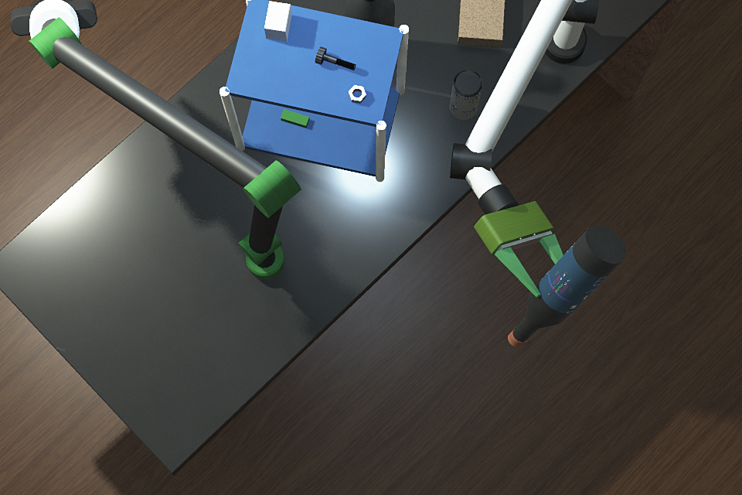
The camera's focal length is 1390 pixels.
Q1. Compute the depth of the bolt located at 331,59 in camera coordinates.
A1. 7.6 feet

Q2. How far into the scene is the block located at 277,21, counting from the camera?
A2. 7.6 feet

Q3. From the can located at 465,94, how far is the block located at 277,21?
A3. 1.3 feet

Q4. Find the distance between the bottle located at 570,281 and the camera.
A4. 7.5 feet

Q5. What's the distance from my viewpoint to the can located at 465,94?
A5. 8.3 feet

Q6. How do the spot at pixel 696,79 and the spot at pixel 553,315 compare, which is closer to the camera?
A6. The spot at pixel 553,315

